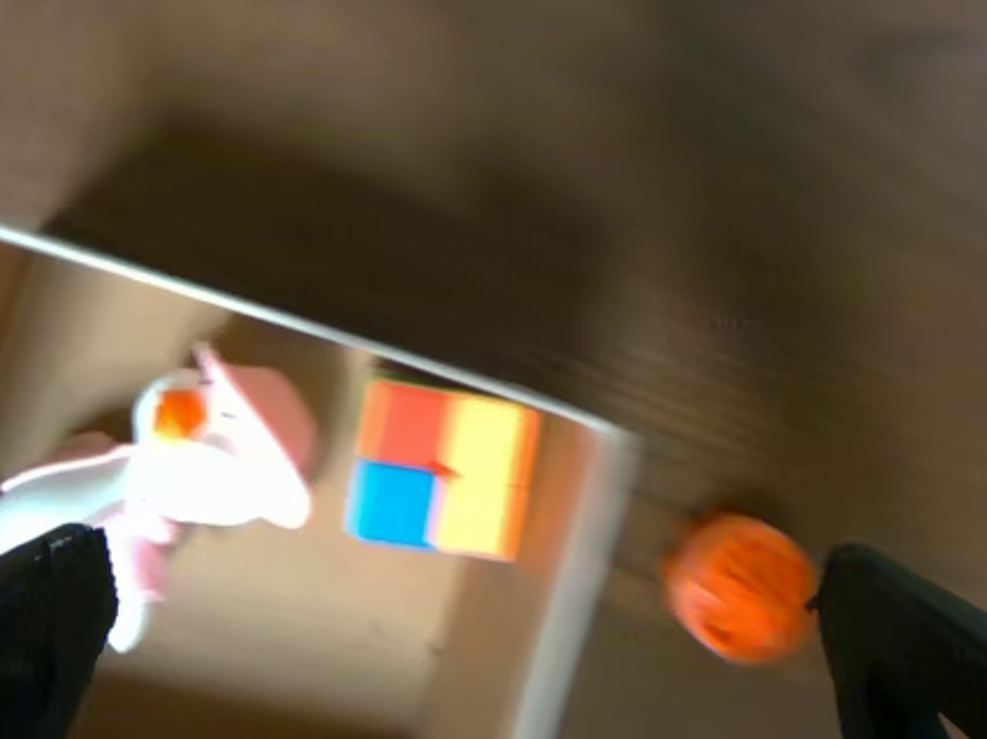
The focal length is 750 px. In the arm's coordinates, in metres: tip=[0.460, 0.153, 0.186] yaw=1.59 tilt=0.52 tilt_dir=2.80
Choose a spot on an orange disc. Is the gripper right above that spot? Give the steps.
Orange disc: pixel (740, 573)
Spot straight below the gripper: (371, 456)
Gap right in the picture ≈ 0.143 m
Gap up in the picture ≈ -0.051 m
Picture right, in the arm's axes = (cos(yaw), sin(yaw)) = (cos(1.59), sin(1.59)) = (-0.019, 1.000)
Picture up, in the arm's axes = (-sin(yaw), cos(yaw)) = (-1.000, -0.019)
Move = gap right * picture right + gap up * picture up = 0.143 * (-0.019, 1.000) + (-0.051) * (-1.000, -0.019) = (0.048, 0.144) m
Goal = tip + move = (0.460, 0.153) + (0.048, 0.144) = (0.508, 0.297) m
Distance to move = sqrt(0.048^2 + 0.144^2) = 0.152 m
Lined up (within 0.02 m)? 0.152 >= 0.02, so no
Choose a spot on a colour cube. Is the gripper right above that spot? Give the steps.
Colour cube: pixel (448, 441)
Spot straight below the gripper: (371, 456)
Gap right in the picture ≈ 0.024 m
Gap up in the picture ≈ 0.005 m
Picture right, in the arm's axes = (cos(yaw), sin(yaw)) = (cos(1.59), sin(1.59)) = (-0.019, 1.000)
Picture up, in the arm's axes = (-sin(yaw), cos(yaw)) = (-1.000, -0.019)
Move = gap right * picture right + gap up * picture up = 0.024 * (-0.019, 1.000) + 0.005 * (-1.000, -0.019) = (-0.005, 0.024) m
Goal = tip + move = (0.460, 0.153) + (-0.005, 0.024) = (0.455, 0.177) m
Distance to move = sqrt((-0.005)^2 + 0.024^2) = 0.025 m
Lined up (within 0.02 m)? 0.025 >= 0.02, so no
